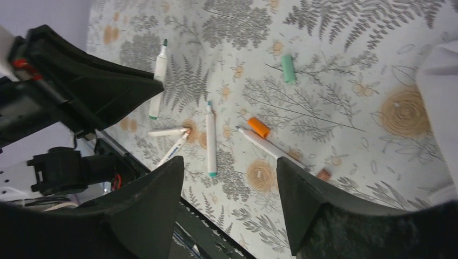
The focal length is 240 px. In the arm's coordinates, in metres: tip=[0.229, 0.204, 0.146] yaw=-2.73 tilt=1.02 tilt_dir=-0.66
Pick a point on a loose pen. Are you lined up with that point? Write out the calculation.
Loose pen: pixel (270, 148)
Where the gripper would land, going straight down: (310, 143)
Offset right in the picture ≈ -0.047 m
Offset up in the picture ≈ -0.008 m
Picture right, in the arm's axes = (cos(yaw), sin(yaw)) = (cos(-2.73), sin(-2.73)) = (-0.916, -0.400)
Picture up, in the arm's axes = (-sin(yaw), cos(yaw)) = (0.400, -0.916)
Move = offset right × picture right + offset up × picture up = -0.047 × (-0.916, -0.400) + (-0.008) × (0.400, -0.916) = (0.040, 0.026) m
Target = tip + move = (0.229, 0.204) + (0.040, 0.026) = (0.269, 0.230) m
Length of the move = √(0.040² + 0.026²) = 0.048 m
Lined up (within 0.02 m)? 0.048 ≥ 0.02, so no
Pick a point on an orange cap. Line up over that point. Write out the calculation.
Orange cap: pixel (258, 128)
Where the gripper would land, going straight down: (310, 143)
Offset right in the picture ≈ -0.064 m
Offset up in the picture ≈ 0.017 m
Picture right, in the arm's axes = (cos(yaw), sin(yaw)) = (cos(-2.73), sin(-2.73)) = (-0.916, -0.400)
Picture up, in the arm's axes = (-sin(yaw), cos(yaw)) = (0.400, -0.916)
Move = offset right × picture right + offset up × picture up = -0.064 × (-0.916, -0.400) + 0.017 × (0.400, -0.916) = (0.065, 0.010) m
Target = tip + move = (0.229, 0.204) + (0.065, 0.010) = (0.294, 0.214) m
Length of the move = √(0.065² + 0.010²) = 0.066 m
Lined up before moving (within 0.02 m)? 0.066 ≥ 0.02, so no
